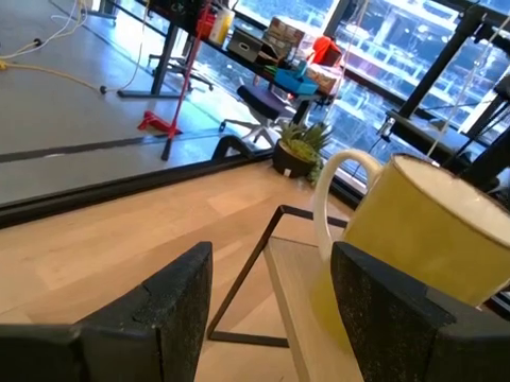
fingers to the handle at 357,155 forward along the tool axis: 10 centimeters
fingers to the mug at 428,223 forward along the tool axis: 4 centimeters
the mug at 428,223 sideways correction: right by 7 centimeters
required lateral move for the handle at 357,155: right
